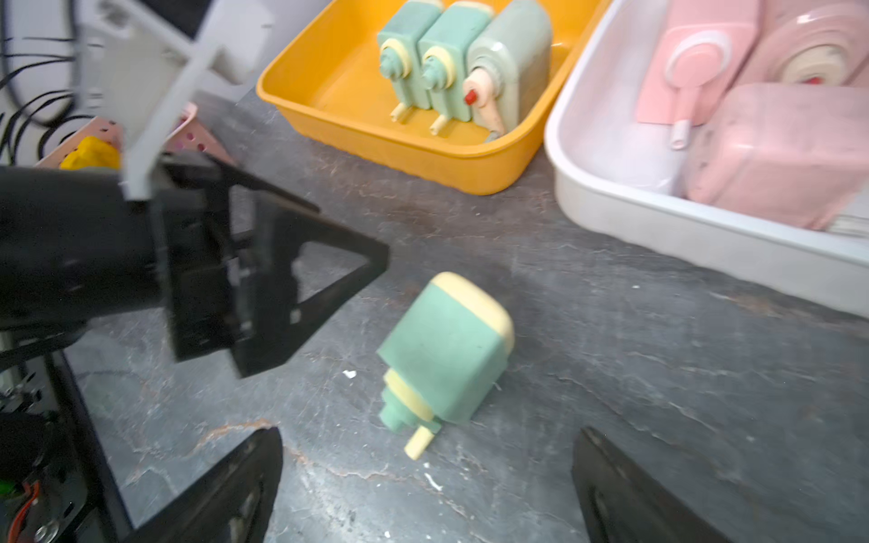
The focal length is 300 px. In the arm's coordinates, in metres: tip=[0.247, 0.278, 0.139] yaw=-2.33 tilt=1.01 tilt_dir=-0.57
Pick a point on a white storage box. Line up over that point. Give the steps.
White storage box: pixel (611, 155)
Spot straight below the gripper: (481, 452)
Error right in the picture ≈ 0.135 m
Error up in the picture ≈ 0.218 m
Picture right, in the arm's axes = (cos(yaw), sin(yaw)) = (cos(-2.33), sin(-2.33)) = (-0.688, -0.725)
Picture up, in the arm's axes = (-sin(yaw), cos(yaw)) = (0.725, -0.688)
Move = error right × picture right + error up × picture up = 0.135 × (-0.688, -0.725) + 0.218 × (0.725, -0.688) = (0.065, -0.248) m
Goal = tip + move = (0.247, 0.278) + (0.065, -0.248) = (0.312, 0.030) m
Distance to move = √(0.065² + (-0.248)²) = 0.256 m
Lined up already (within 0.02 m)? 0.256 ≥ 0.02, so no
